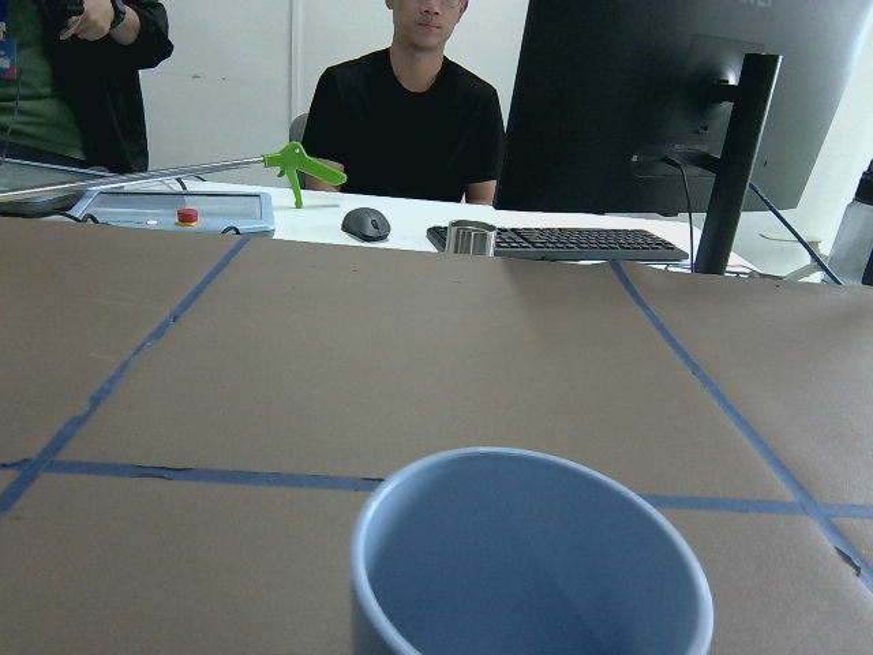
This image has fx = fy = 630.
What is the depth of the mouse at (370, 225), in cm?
111.6
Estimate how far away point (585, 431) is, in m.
0.387
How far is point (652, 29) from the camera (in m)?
0.705
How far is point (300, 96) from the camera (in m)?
2.446
